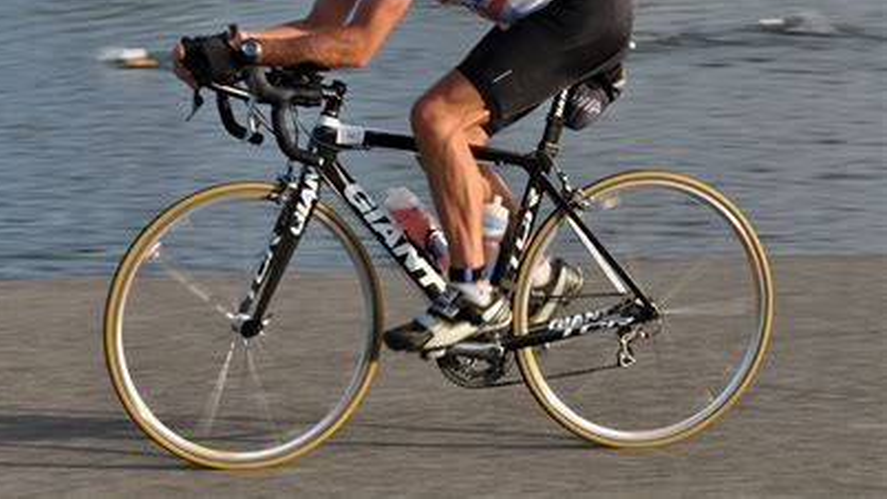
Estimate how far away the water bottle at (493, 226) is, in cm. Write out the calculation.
Edges: (498, 196), (491, 265)
Actual size ≈ 20.6 cm
Size in pixels = √((498 - 491)² + (265 - 196)²) = 69 px
Focal length ≈ 4320 px
Distance from the camera = focal length × actual size / size in pixels = 4320 × 20.6 / 69 = 1289.7 cm
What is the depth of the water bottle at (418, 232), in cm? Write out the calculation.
Edges: (386, 193), (447, 259)
Actual size ≈ 26.4 cm
Size in pixels = √((447 - 386)² + (259 - 193)²) = 90 px
Distance from the camera = focal length × actual size / size in pixels = 4320 × 26.4 / 90 = 1267.2 cm
